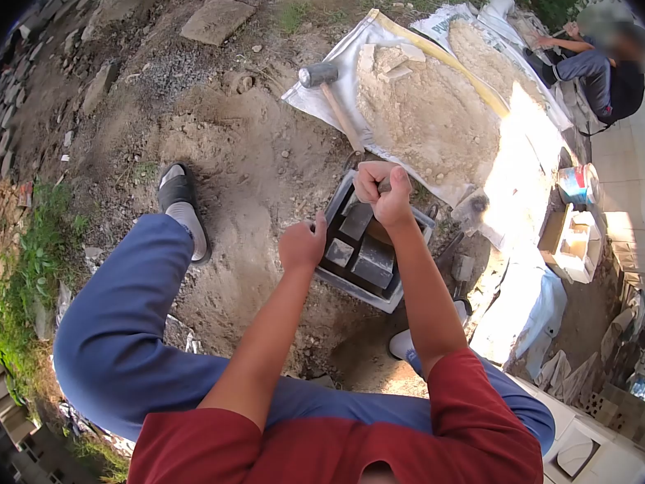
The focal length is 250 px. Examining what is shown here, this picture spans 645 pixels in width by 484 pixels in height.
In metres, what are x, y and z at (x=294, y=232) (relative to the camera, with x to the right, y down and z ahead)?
(-0.056, -0.018, 0.497)

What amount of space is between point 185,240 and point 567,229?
49.08 inches

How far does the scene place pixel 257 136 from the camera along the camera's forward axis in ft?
2.069

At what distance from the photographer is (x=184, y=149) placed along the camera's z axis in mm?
608

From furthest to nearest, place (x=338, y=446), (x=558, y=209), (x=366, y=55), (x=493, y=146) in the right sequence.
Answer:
1. (x=558, y=209)
2. (x=493, y=146)
3. (x=366, y=55)
4. (x=338, y=446)

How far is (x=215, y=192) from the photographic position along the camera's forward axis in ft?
2.062

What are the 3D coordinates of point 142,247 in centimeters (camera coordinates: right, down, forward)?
(-30.3, 0.6, 34.7)

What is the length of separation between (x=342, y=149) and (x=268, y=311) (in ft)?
1.538

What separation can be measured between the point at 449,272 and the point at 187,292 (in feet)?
2.539

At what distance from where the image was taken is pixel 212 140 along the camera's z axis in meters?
0.616

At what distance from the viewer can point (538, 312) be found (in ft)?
2.469

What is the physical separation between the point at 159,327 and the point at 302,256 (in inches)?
11.42

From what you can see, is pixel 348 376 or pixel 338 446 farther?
pixel 348 376

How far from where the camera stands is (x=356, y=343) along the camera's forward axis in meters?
0.672

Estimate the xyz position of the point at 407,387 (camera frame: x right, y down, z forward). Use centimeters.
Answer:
(28.2, 48.0, 70.7)

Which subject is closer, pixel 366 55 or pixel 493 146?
pixel 366 55

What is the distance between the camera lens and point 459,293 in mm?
702

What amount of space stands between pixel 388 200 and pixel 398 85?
1.714 ft

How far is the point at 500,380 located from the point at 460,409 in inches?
11.08

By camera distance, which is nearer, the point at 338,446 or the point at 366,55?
the point at 338,446

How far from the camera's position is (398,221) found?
0.358 meters

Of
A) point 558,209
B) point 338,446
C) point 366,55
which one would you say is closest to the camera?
point 338,446

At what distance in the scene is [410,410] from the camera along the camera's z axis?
0.403 m
